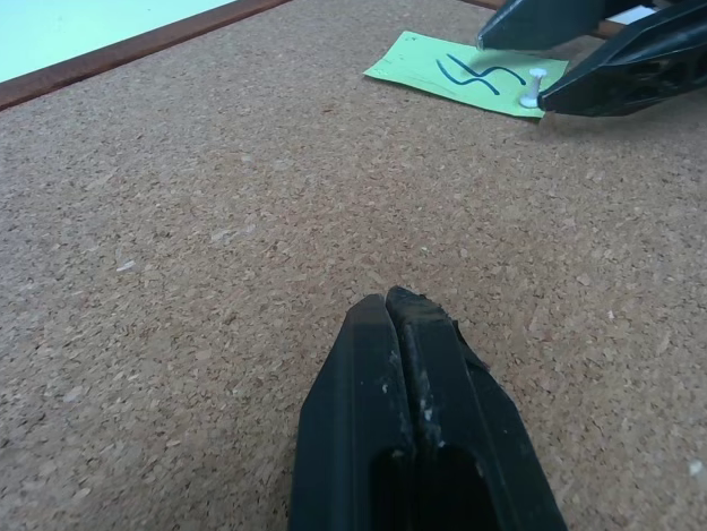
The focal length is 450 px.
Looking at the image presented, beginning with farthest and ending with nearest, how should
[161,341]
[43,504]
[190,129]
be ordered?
1. [190,129]
2. [161,341]
3. [43,504]

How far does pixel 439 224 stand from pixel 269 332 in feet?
0.185

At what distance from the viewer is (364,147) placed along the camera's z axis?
0.491 ft

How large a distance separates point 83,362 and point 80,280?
0.083ft

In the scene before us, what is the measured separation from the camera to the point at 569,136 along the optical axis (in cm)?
15.5

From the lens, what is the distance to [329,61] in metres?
0.192

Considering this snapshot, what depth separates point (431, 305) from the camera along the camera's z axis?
0.300 ft

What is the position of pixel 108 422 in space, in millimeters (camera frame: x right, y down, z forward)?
(-50, 32, 88)

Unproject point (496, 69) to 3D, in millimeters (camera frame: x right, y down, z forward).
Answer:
(61, -83, 187)

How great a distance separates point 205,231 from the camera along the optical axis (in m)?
0.123

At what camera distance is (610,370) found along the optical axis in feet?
0.316

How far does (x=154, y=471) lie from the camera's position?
3.23 inches

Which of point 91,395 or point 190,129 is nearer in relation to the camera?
point 91,395

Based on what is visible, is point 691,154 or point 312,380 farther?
point 691,154

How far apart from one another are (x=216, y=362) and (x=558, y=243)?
3.70 inches

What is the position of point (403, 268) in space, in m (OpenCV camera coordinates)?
(0.013, 0.001, 0.115)

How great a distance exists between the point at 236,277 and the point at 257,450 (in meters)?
0.044

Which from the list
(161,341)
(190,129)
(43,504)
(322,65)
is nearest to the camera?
(43,504)

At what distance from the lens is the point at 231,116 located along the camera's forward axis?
16.2 cm

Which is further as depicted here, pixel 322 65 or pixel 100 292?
pixel 322 65

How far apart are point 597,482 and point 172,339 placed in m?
0.093

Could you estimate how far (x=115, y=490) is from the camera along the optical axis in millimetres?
80

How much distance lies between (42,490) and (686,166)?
194 mm
